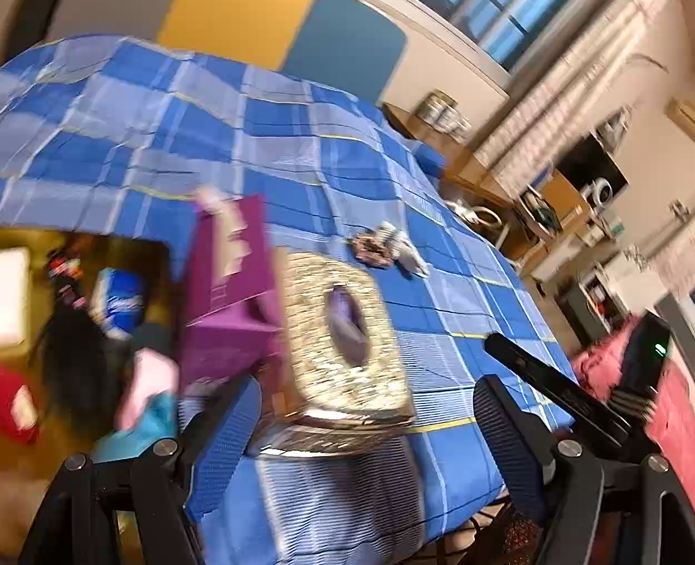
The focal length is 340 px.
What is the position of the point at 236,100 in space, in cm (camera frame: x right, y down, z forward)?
(-26.6, -42.4, 69.1)

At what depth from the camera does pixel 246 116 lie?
0.695m

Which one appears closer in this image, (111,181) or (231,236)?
(231,236)

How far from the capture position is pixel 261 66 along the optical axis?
0.838 metres

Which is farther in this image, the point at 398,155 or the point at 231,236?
the point at 398,155

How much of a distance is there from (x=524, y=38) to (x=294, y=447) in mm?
2176

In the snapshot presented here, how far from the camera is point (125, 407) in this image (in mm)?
188

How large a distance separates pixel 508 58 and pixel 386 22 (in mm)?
1065

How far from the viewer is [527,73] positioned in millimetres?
1460

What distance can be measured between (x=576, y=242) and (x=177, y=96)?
2551 millimetres

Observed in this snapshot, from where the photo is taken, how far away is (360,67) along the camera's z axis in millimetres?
967

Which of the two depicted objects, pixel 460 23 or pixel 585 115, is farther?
pixel 585 115

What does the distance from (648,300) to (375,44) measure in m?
2.797

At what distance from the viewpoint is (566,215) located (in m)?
1.952

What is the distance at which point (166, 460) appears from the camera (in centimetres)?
6.8

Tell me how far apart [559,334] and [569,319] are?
365 millimetres

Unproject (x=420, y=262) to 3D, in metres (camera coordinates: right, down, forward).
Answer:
(0.123, -0.034, 0.568)

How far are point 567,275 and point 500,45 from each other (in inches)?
81.99

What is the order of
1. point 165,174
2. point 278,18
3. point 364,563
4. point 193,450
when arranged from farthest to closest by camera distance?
point 278,18 > point 165,174 > point 364,563 > point 193,450

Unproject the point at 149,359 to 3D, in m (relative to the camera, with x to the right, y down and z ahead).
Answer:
(-0.141, 0.054, 0.208)

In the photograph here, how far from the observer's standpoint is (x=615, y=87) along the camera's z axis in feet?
4.111

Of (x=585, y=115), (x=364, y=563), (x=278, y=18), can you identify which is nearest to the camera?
(x=364, y=563)

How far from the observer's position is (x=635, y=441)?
151 millimetres
